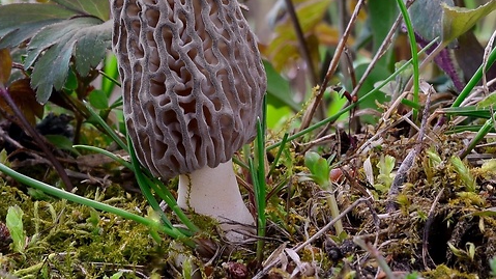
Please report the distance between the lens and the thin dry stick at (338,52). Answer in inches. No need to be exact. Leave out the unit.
13

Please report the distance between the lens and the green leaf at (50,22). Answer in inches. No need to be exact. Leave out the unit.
13

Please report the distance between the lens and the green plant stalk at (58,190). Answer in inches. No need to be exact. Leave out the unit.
11

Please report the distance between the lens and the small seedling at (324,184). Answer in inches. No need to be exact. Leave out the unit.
11

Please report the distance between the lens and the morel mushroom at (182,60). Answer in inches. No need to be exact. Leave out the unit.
11

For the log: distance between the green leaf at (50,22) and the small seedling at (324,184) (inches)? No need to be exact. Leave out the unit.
4

